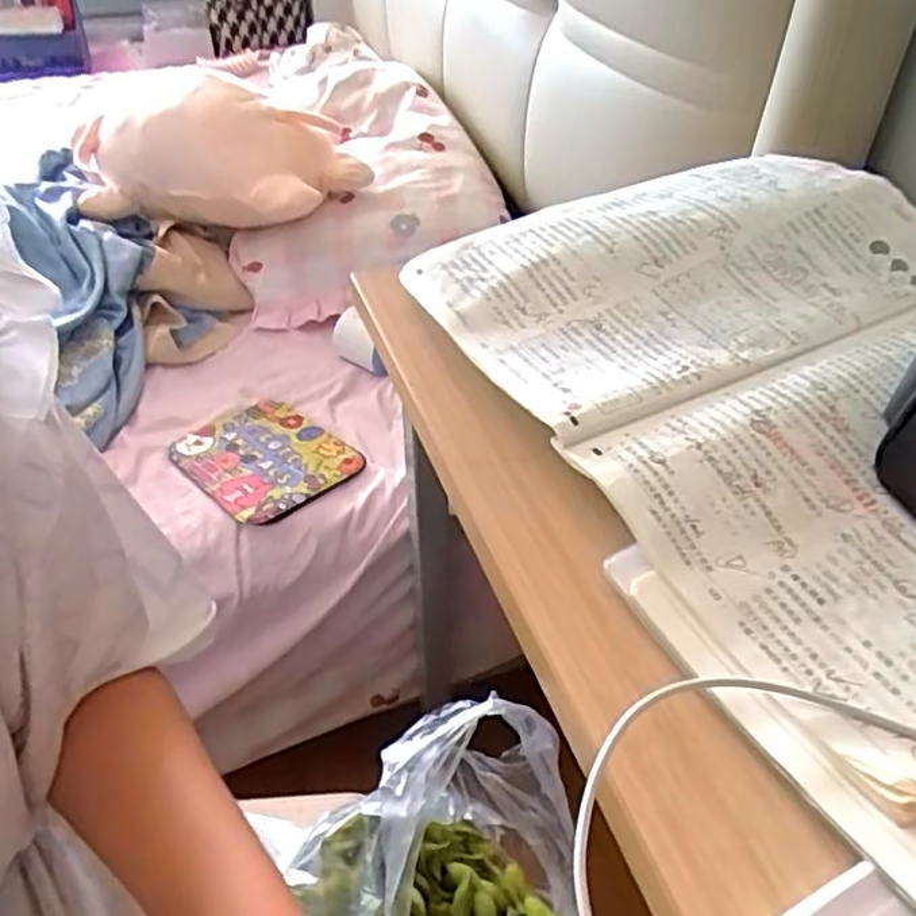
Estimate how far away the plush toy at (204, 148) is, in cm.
98.1
